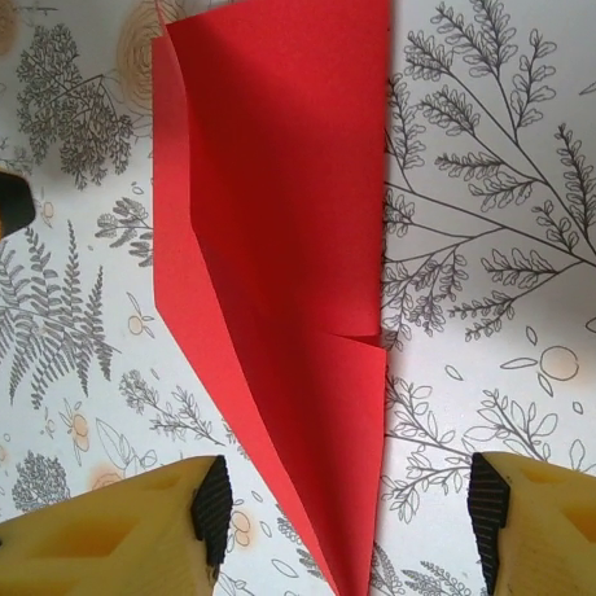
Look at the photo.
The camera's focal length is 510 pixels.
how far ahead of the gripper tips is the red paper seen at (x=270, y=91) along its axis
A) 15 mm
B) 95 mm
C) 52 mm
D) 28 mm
B)
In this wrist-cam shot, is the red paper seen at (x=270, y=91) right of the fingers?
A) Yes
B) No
B)
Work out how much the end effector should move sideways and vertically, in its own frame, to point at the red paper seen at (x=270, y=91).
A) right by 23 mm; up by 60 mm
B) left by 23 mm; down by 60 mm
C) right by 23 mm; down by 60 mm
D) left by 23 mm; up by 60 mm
D)
